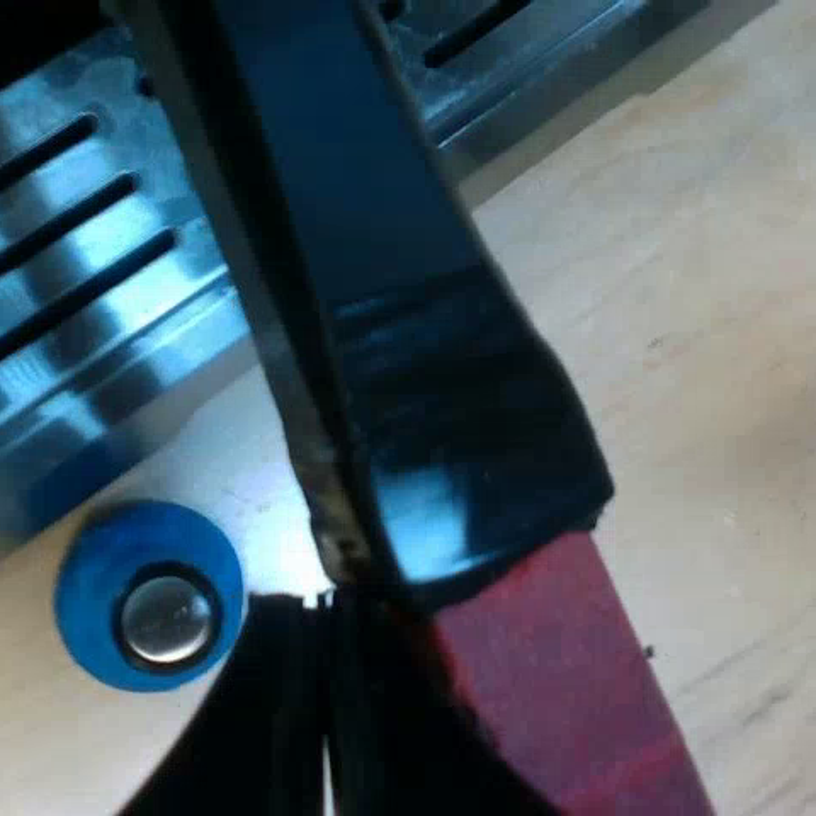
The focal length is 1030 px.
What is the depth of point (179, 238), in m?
0.236
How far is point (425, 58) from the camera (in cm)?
25.3
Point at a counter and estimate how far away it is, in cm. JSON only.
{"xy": [697, 257], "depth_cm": 33.1}
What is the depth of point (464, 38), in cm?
25.4
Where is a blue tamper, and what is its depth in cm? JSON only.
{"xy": [150, 595], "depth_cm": 26.3}
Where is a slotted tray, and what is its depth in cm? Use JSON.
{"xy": [0, 223], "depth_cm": 22.7}
